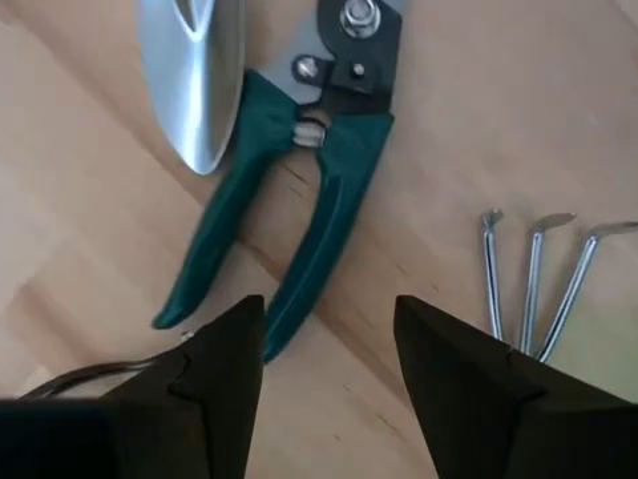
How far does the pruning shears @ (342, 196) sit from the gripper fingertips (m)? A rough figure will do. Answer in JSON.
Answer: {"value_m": 0.04}
